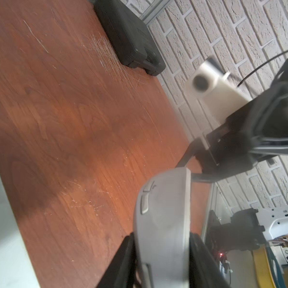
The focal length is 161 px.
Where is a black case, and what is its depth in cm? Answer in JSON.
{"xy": [130, 37], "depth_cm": 45.2}
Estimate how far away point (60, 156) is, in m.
0.222
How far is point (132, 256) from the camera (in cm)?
7.7
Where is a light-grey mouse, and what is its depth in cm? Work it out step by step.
Pixel: (162, 214)
Edges: (133, 226), (189, 227)
Size in pixels = sqrt((189 - 133)^2 + (227 - 226)^2) = 56 px
Physical size: about 2.5 cm
Distance from the camera = focal length * physical size / size in pixels = 161 * 2.5 / 56 = 7.2 cm
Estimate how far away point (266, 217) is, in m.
0.420
